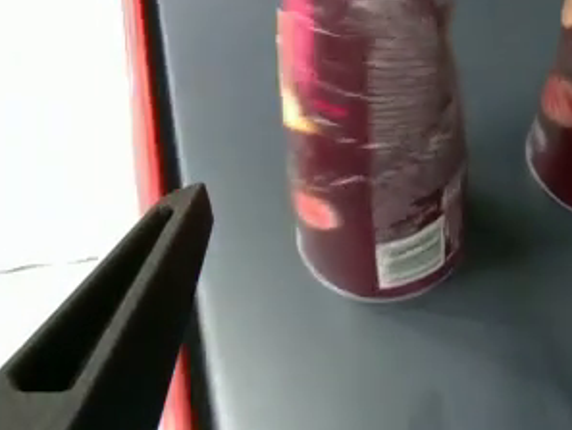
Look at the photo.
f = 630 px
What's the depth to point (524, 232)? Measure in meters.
approx. 0.242 metres

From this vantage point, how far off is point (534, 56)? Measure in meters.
approx. 0.296 metres

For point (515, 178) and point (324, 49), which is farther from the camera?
point (515, 178)

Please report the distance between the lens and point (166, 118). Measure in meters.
approx. 0.317 metres

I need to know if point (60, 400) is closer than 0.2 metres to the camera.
yes

